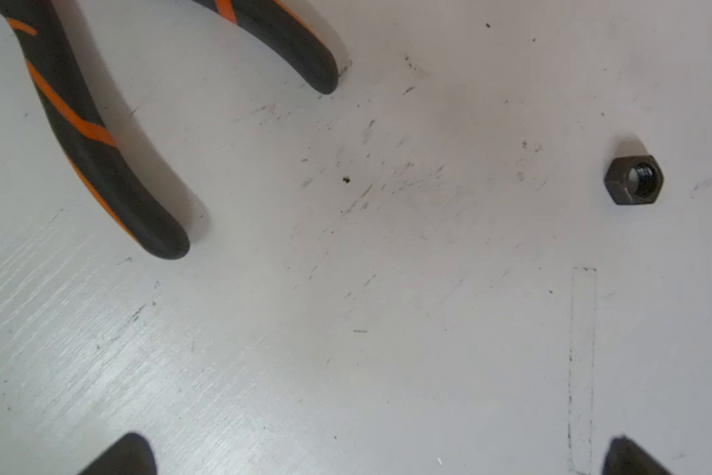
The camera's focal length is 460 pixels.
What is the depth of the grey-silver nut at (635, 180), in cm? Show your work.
True size ~ 2.5 cm
Opposite edges: (604, 180), (663, 180)
Apparent size = 663 - 604 = 59 px
Depth = focal length * true size / apparent size = 460 * 2.5 / 59 = 19.5 cm
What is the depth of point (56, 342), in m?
0.168
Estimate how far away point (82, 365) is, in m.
0.170
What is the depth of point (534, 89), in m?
0.204
